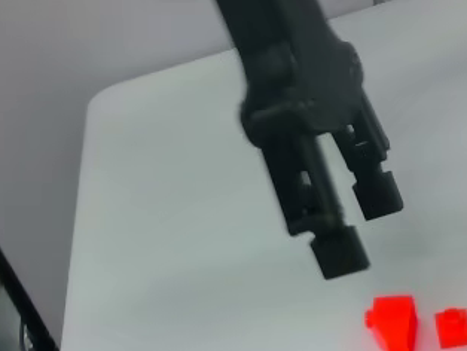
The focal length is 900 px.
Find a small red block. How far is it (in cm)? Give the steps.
Pixel: (455, 327)
Edge pixels: (452, 310), (457, 345)
Apparent size = sqrt((457 - 452)**2 + (345 - 310)**2) = 35 px
Real size ~ 1.6 cm
Depth = focal length * real size / apparent size = 900 * 1.6 / 35 = 41.1 cm
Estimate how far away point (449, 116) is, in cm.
55.9
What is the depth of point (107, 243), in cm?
56.2
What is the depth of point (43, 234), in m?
0.848
